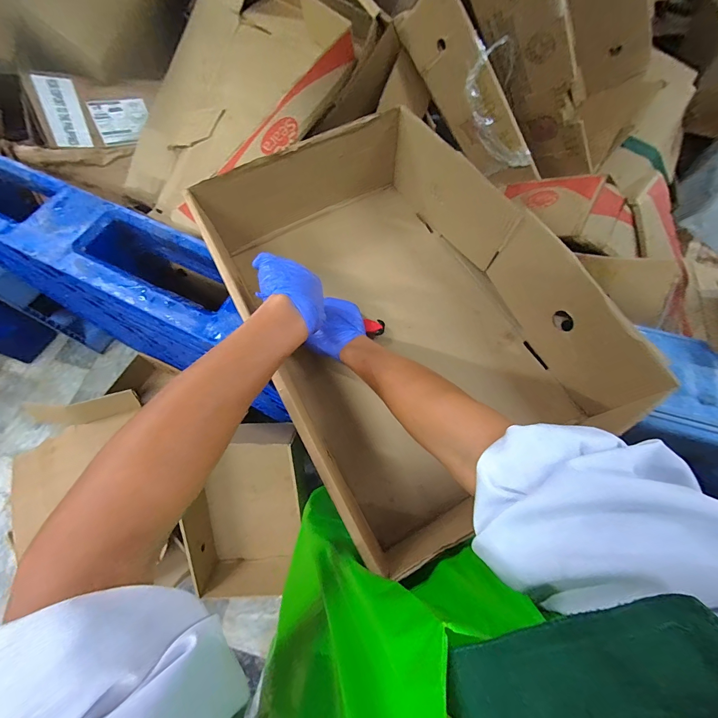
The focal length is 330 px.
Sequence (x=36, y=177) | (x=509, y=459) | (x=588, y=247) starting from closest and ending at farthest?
(x=509, y=459) < (x=588, y=247) < (x=36, y=177)

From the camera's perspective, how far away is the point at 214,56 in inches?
34.95

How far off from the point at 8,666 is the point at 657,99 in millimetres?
1528

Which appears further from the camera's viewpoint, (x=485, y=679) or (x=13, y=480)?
(x=13, y=480)

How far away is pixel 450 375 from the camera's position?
533mm

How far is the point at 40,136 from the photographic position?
84.6 cm

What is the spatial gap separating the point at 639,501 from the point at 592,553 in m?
0.037

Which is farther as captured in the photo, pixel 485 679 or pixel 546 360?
pixel 546 360

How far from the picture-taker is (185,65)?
903 millimetres

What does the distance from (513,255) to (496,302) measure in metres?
0.088

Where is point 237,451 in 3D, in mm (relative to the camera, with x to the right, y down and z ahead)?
(-420, 319, 1138)

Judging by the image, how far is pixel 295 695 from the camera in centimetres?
22.0

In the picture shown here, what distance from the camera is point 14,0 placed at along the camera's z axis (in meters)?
0.723

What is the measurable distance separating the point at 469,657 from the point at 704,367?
2.152 feet

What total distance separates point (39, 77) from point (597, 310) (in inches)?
51.30

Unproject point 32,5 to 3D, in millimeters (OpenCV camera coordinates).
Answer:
(-725, -786, 731)

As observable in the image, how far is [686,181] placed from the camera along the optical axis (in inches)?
50.61

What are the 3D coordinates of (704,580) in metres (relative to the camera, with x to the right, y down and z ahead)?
(0.158, 0.101, 0.150)

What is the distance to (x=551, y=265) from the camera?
46.5 cm

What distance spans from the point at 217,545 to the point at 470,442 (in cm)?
123.8

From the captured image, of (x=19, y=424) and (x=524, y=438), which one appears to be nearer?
(x=524, y=438)

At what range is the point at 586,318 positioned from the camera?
0.445 meters

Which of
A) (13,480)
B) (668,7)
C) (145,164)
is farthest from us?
(13,480)
